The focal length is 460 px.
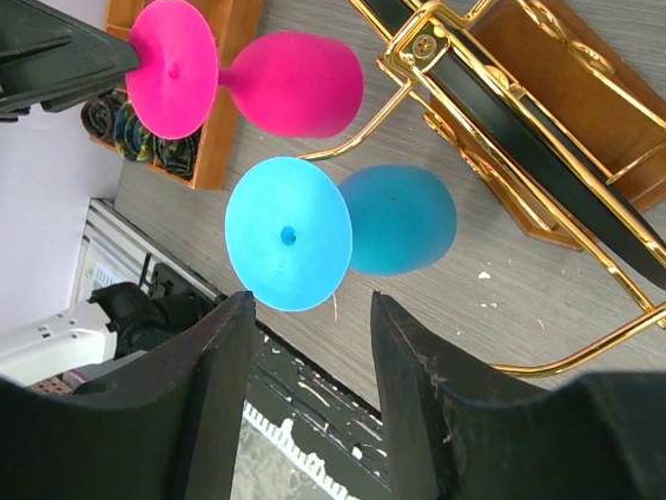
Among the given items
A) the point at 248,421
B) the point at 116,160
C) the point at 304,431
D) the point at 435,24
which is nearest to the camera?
the point at 435,24

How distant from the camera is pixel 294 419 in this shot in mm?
581

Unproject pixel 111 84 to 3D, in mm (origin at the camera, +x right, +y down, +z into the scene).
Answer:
(-143, -107, 292)

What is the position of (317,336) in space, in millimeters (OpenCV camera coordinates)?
(-18, 104, 555)

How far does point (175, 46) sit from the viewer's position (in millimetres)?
252

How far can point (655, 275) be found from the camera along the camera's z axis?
16.9cm

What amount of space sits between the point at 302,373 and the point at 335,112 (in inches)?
13.25

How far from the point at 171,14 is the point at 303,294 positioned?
0.554 feet

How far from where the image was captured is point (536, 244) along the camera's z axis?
41.6cm

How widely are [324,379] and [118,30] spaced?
56.7cm

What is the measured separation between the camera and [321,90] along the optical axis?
1.116ft

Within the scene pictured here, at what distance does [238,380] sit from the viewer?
0.12m

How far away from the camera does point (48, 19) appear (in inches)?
9.36

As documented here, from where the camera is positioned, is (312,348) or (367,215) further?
(312,348)

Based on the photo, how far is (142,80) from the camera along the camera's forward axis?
266 mm

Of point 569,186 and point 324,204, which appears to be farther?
point 324,204

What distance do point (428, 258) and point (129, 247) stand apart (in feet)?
1.90
